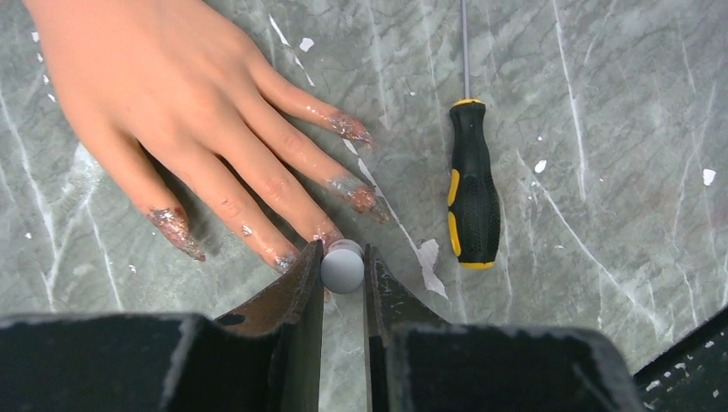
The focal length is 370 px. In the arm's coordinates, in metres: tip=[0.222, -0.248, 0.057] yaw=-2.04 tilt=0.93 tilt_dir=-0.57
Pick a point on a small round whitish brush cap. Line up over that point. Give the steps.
Small round whitish brush cap: at (342, 265)
Spot straight below the gripper: (347, 251)
Gap right in the picture ≈ -0.004 m
Gap up in the picture ≈ -0.003 m
Picture right, in the arm's axes = (cos(yaw), sin(yaw)) = (cos(-2.04), sin(-2.04)) = (-0.452, -0.892)
Picture up, in the arm's axes = (-sin(yaw), cos(yaw)) = (0.892, -0.452)
Move = gap right × picture right + gap up × picture up = -0.004 × (-0.452, -0.892) + (-0.003) × (0.892, -0.452) = (-0.001, 0.005) m
Goal = tip + move = (0.222, -0.248) + (-0.001, 0.005) = (0.221, -0.243) m
Distance to move = √((-0.001)² + 0.005²) = 0.005 m
Lined up before the move (within 0.02 m)? 0.005 < 0.02, so yes
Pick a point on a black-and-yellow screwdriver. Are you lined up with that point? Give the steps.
Black-and-yellow screwdriver: at (474, 215)
Spot straight below the gripper: (347, 251)
Gap right in the picture ≈ 0.063 m
Gap up in the picture ≈ 0.016 m
Picture right, in the arm's axes = (cos(yaw), sin(yaw)) = (cos(-2.04), sin(-2.04)) = (-0.452, -0.892)
Picture up, in the arm's axes = (-sin(yaw), cos(yaw)) = (0.892, -0.452)
Move = gap right × picture right + gap up × picture up = 0.063 × (-0.452, -0.892) + 0.016 × (0.892, -0.452) = (-0.014, -0.063) m
Goal = tip + move = (0.222, -0.248) + (-0.014, -0.063) = (0.208, -0.311) m
Distance to move = √((-0.014)² + (-0.063)²) = 0.065 m
Lined up (within 0.02 m)? 0.065 ≥ 0.02, so no
